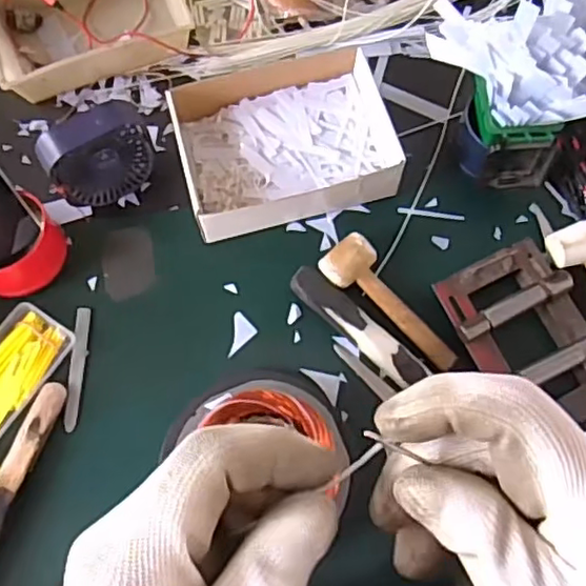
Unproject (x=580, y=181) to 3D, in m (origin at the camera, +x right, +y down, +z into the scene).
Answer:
(0.352, -0.137, 0.778)

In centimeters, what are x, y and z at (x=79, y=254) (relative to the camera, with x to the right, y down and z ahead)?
(-25.1, -4.7, 77.5)

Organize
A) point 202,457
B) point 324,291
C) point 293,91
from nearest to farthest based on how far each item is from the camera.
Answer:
point 202,457 < point 324,291 < point 293,91

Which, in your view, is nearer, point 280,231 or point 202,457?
point 202,457

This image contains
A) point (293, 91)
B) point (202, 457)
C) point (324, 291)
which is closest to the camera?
point (202, 457)

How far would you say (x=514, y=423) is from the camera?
7.73 inches

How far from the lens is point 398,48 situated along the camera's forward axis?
864 millimetres

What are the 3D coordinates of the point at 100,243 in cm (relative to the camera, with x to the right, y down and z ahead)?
(-22.9, -6.1, 78.4)

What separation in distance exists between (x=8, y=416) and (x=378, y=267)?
1.413 feet

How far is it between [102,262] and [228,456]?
0.602 metres

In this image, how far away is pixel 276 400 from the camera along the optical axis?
57.1cm

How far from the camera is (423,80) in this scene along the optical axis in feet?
2.808

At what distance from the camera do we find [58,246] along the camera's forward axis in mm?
756

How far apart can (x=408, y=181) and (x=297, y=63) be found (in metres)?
0.206

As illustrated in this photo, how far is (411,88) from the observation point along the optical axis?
33.77 inches

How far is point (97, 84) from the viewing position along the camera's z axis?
0.842 metres

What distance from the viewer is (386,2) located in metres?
0.858

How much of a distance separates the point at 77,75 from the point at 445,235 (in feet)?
1.666

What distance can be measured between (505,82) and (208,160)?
0.352 metres

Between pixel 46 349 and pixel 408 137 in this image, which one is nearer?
pixel 46 349

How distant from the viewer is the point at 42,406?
702 mm

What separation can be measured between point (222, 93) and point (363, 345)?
358mm

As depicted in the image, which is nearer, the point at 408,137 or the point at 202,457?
the point at 202,457
